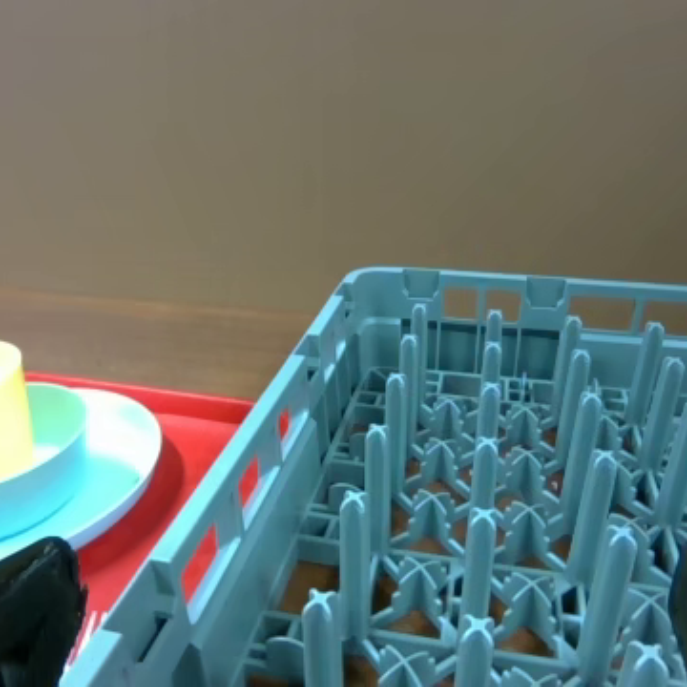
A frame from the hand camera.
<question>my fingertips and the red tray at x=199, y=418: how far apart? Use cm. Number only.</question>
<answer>39.8</answer>
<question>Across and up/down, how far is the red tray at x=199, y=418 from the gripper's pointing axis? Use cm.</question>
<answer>left 13.5 / down 17.7</answer>
